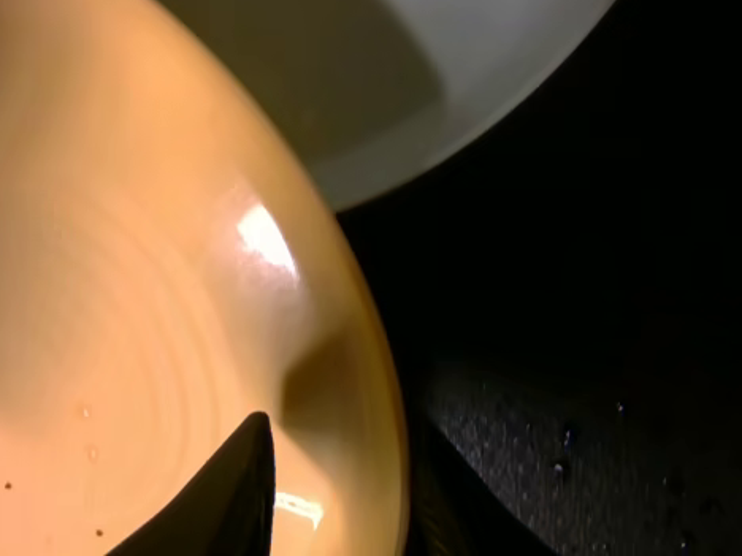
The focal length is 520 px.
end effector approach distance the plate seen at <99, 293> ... 0.03 metres
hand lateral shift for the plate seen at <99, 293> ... left: 0.05 metres
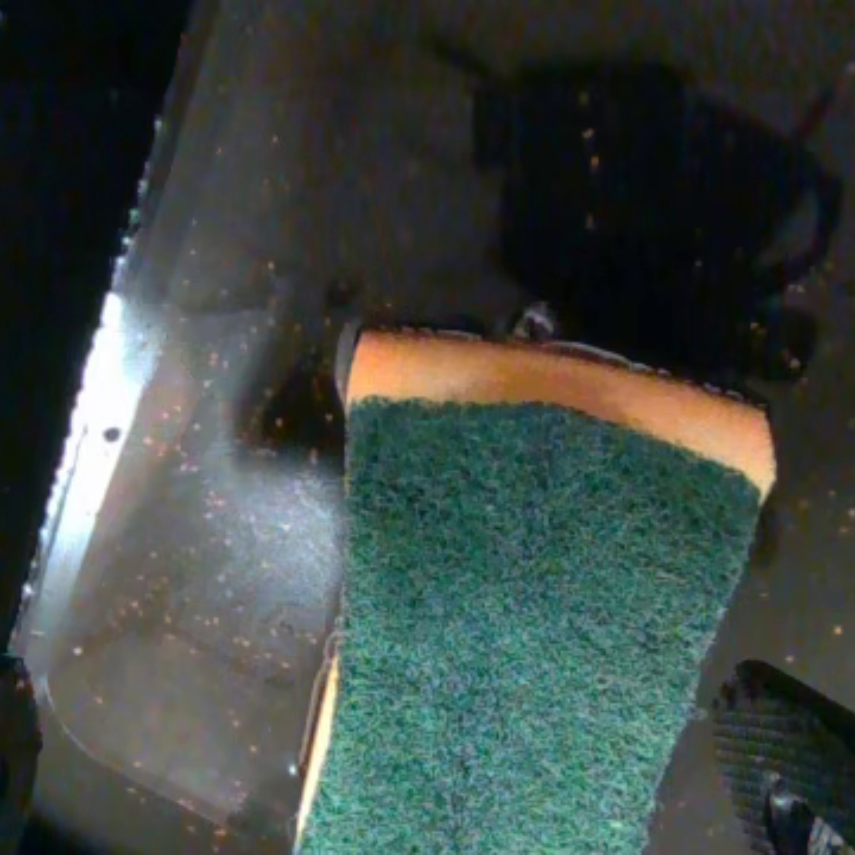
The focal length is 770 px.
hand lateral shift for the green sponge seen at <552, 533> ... right: 0.02 metres
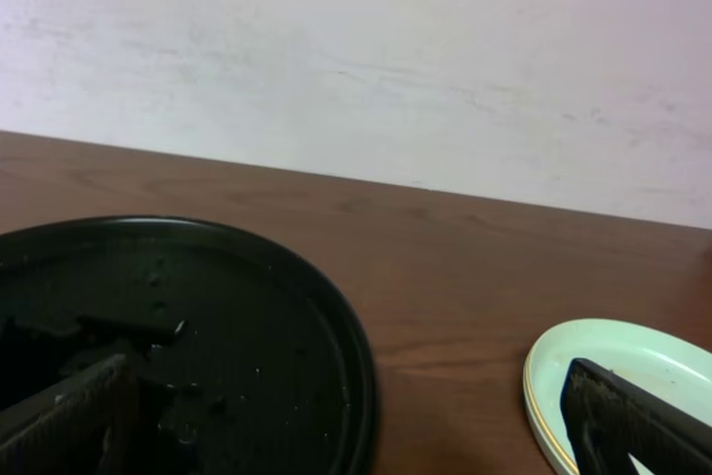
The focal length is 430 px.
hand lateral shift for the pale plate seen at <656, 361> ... right: 0.25 metres
